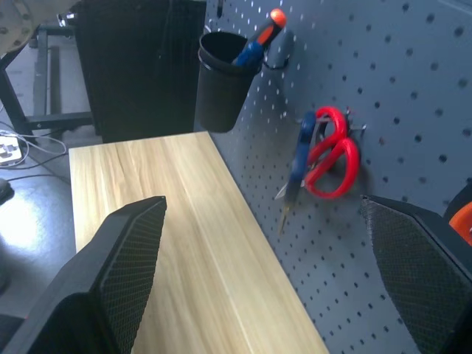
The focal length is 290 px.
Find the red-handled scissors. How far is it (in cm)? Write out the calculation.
Pixel: (338, 141)
Edges: (327, 197), (342, 113)
Apparent size = √((342 − 327)² + (197 − 113)²) = 85 px
Actual size ≈ 7.9 cm
Depth = focal length × actual size ÷ apparent size = 290 × 7.9 ÷ 85 = 27.0 cm
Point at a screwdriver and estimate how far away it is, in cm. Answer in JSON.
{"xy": [299, 164], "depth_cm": 25.5}
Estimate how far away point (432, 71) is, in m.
0.209
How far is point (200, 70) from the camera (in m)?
0.359
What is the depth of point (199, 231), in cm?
48.3
